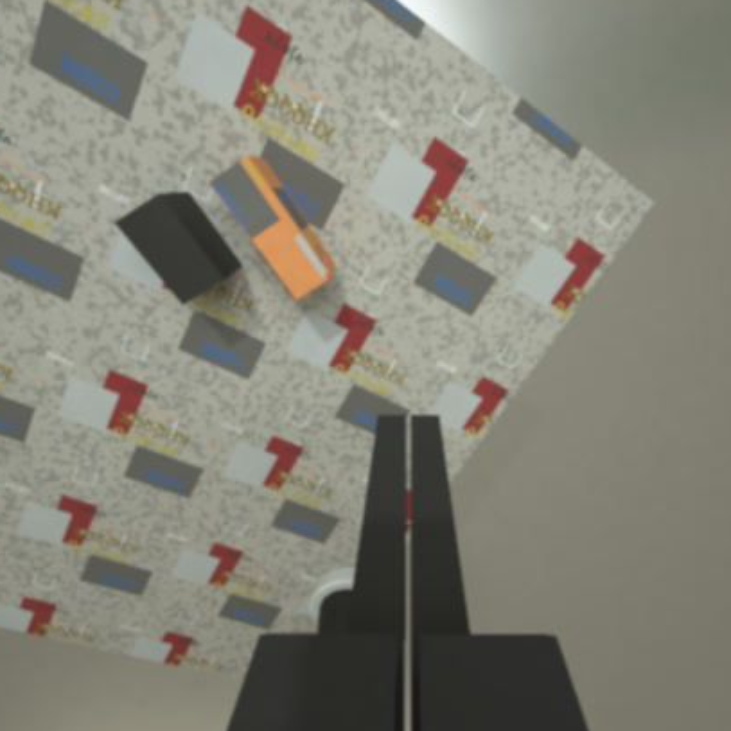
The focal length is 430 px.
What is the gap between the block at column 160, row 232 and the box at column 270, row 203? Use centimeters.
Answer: 3.4cm
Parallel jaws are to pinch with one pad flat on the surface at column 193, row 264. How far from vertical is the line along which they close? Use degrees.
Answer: 0 deg
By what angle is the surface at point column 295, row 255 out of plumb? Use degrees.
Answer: 90 deg
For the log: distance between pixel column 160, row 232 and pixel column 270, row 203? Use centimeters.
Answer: 8.3cm
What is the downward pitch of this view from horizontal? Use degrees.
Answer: 67 deg
